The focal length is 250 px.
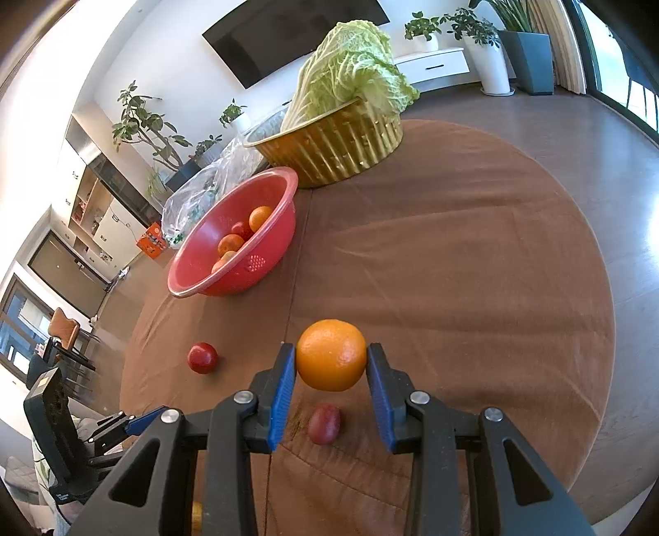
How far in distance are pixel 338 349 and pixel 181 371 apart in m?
0.229

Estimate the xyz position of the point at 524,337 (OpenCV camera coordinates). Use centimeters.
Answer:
(11.0, 2.9, 11.0)

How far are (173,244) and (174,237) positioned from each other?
0.76 inches

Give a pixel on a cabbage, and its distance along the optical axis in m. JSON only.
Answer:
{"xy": [350, 70], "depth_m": 0.171}

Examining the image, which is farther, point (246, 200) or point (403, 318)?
point (246, 200)

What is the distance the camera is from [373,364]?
0.104 meters

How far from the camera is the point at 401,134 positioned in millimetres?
301

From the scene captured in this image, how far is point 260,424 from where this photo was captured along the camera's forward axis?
7.0 cm

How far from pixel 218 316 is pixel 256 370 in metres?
0.103

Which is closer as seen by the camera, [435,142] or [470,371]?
[470,371]

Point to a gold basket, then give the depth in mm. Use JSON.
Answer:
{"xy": [342, 153], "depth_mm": 273}

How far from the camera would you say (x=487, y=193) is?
0.181 metres

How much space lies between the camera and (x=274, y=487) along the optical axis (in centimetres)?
12.4

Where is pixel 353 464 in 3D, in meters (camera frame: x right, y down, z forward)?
(0.013, 0.101, 0.117)

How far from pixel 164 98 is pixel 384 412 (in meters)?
2.913

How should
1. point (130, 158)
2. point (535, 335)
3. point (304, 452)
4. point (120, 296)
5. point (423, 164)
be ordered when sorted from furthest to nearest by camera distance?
1. point (120, 296)
2. point (130, 158)
3. point (423, 164)
4. point (304, 452)
5. point (535, 335)

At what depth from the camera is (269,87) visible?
1.638 meters

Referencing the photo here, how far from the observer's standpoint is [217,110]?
5.737 ft

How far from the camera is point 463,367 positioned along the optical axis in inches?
4.78
